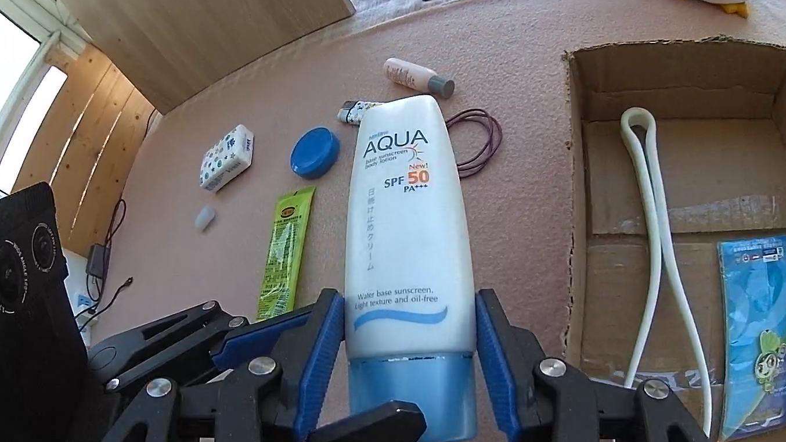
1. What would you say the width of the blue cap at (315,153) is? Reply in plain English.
50 millimeters wide.
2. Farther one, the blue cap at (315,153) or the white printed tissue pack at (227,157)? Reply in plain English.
The white printed tissue pack is the farther one.
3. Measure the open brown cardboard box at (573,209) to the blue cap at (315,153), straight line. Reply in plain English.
About 237 millimeters, straight-line.
